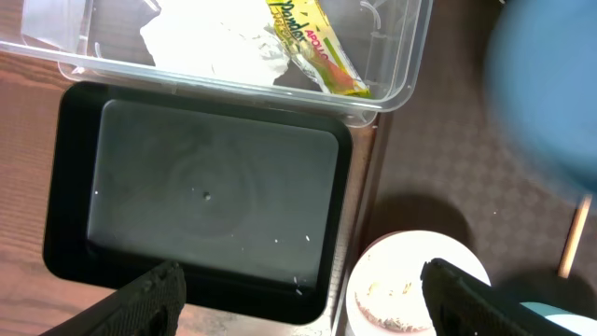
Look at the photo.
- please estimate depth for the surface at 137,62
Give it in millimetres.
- ~310 mm
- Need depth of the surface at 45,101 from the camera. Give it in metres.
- ~0.323 m
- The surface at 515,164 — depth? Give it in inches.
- ~11.3 in
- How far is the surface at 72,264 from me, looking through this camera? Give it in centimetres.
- ~30.3 cm
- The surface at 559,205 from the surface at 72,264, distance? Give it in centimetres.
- ~48.1 cm
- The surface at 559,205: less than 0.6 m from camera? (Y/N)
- Y
